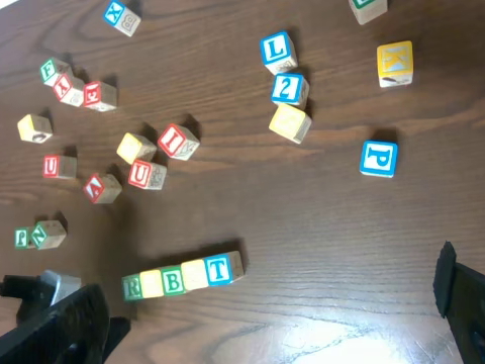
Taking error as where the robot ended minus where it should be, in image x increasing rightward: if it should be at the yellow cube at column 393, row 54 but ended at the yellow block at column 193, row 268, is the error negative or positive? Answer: negative
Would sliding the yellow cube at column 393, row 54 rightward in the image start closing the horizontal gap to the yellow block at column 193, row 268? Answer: no
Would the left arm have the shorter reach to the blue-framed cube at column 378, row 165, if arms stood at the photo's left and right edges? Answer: no
